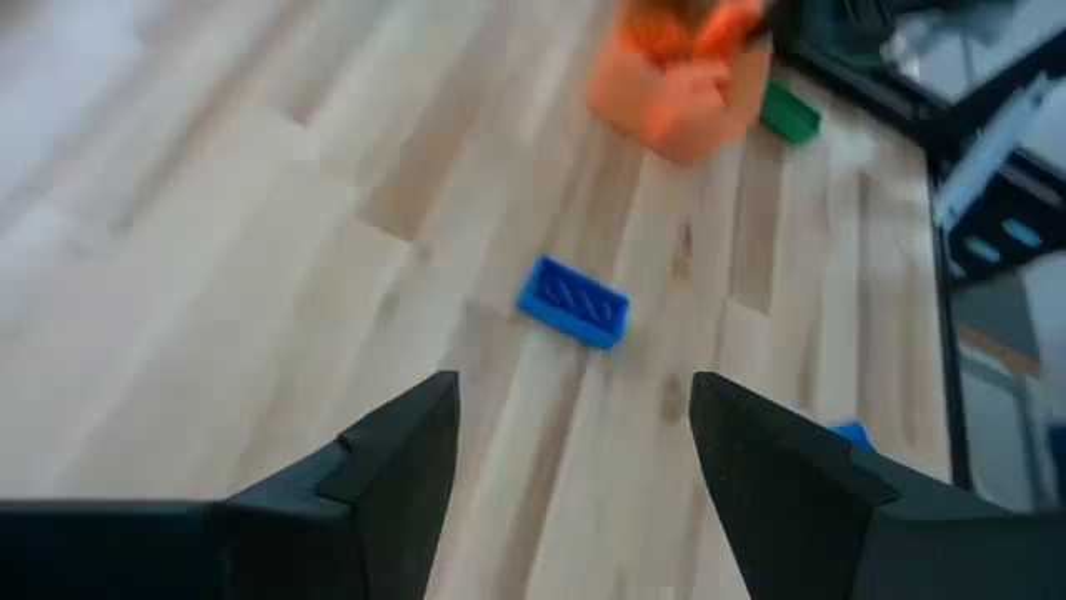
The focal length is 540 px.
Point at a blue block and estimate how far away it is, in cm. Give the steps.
Position in the image: (563, 299)
Edges: (528, 281), (624, 328)
Size in pixels = √((624 − 528)² + (328 − 281)²) = 107 px
Physical size ≈ 6.7 cm
Depth = focal length × physical size ÷ size in pixels = 540 × 6.7 ÷ 107 = 33.8 cm
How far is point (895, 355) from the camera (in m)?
0.449
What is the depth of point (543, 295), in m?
0.333
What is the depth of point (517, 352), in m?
0.333
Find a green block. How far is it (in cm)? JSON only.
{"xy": [790, 117], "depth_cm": 49.4}
